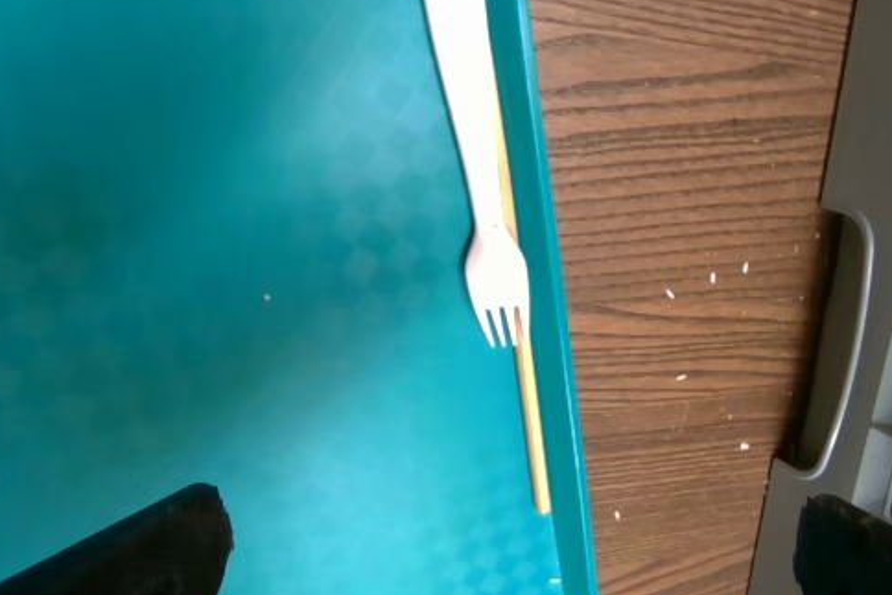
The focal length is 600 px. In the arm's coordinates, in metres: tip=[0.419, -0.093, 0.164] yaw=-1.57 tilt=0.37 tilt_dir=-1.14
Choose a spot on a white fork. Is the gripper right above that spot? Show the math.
White fork: pixel (502, 255)
Where the gripper would land: (376, 272)
Gap right in the picture ≈ 0.049 m
Gap up in the picture ≈ 0.006 m
Picture right, in the arm's axes = (cos(yaw), sin(yaw)) = (cos(-1.57), sin(-1.57)) = (0.001, -1.000)
Picture up, in the arm's axes = (-sin(yaw), cos(yaw)) = (1.000, 0.001)
Move = gap right × picture right + gap up × picture up = 0.049 × (0.001, -1.000) + 0.006 × (1.000, 0.001) = (0.006, -0.049) m
Target = tip + move = (0.419, -0.093) + (0.006, -0.049) = (0.425, -0.142) m
Distance to move = √(0.006² + (-0.049)²) = 0.049 m
Lined up (within 0.02 m)? 0.049 ≥ 0.02, so no
